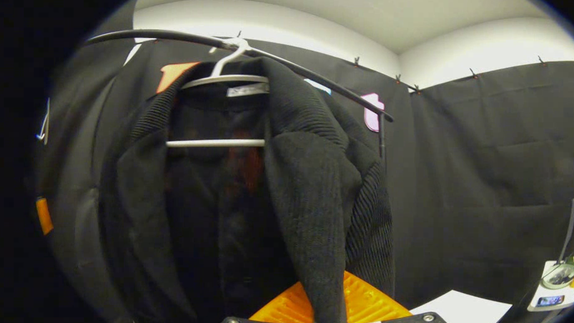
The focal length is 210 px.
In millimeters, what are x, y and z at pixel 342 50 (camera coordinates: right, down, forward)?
(455, -1191, 1560)

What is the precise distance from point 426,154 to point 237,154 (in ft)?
4.18

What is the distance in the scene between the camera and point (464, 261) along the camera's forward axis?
0.69 meters

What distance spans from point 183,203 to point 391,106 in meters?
1.29

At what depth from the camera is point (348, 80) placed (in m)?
1.07

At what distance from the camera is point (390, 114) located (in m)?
1.11

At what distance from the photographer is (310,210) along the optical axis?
0.371 feet

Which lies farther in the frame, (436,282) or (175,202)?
(436,282)

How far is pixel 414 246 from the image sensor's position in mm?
998

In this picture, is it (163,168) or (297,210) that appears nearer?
(297,210)

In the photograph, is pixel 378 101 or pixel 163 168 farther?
pixel 378 101

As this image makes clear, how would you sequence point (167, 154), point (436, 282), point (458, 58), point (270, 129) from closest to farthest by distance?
point (270, 129) < point (167, 154) < point (436, 282) < point (458, 58)

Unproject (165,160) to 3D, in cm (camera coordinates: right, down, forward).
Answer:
(-14.1, -0.4, 19.9)

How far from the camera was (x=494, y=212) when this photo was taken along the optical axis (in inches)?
24.26

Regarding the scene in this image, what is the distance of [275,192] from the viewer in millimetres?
133

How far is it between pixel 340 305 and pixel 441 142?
1.33 meters

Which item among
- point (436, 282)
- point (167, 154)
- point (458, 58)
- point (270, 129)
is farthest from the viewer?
point (458, 58)

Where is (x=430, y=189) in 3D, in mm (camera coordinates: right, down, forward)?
(895, 190, 1014)

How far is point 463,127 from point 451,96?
271 mm

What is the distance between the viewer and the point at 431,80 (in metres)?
1.40

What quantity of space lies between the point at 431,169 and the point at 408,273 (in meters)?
0.83

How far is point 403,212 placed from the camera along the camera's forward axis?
102.6 cm

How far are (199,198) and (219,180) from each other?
36 millimetres
